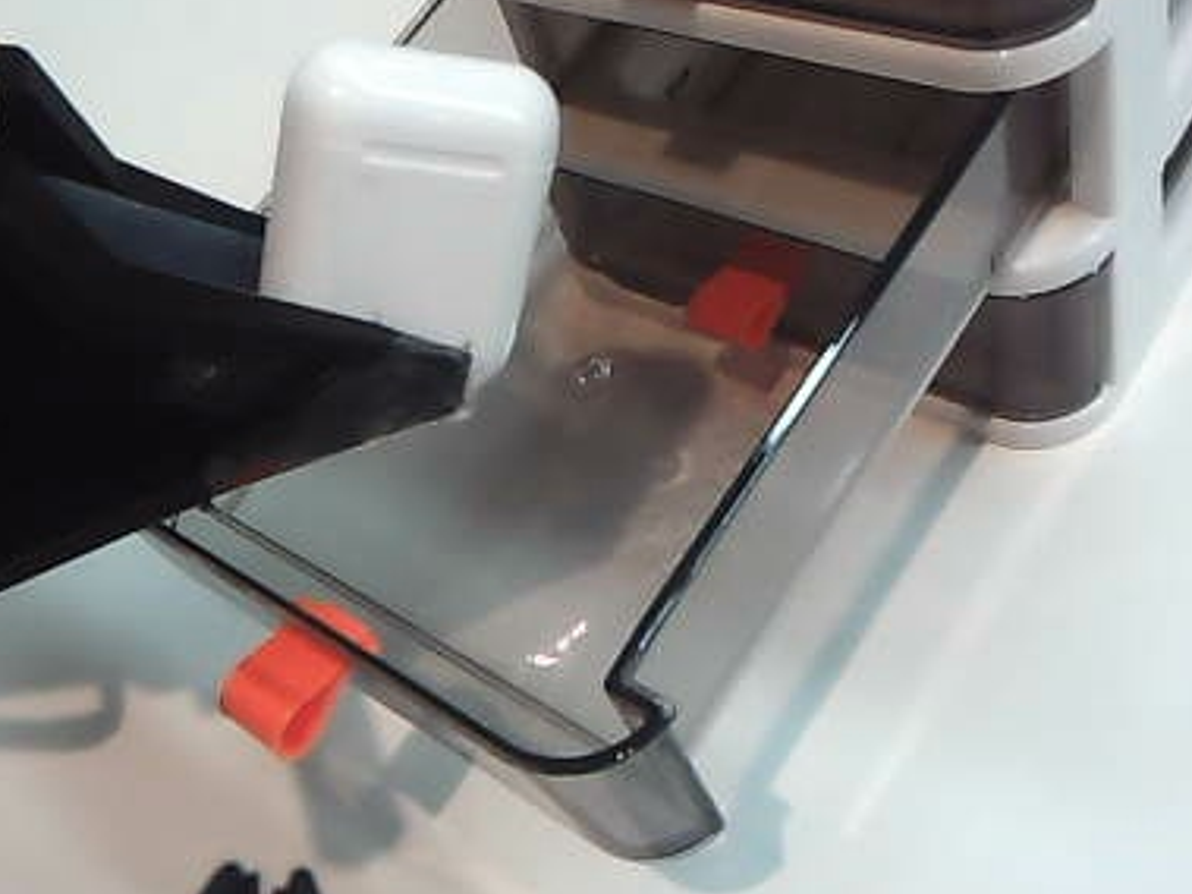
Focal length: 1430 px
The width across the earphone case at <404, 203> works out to 4.2 centimeters.
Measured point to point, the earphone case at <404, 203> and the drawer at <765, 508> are 6.9 centimeters apart.
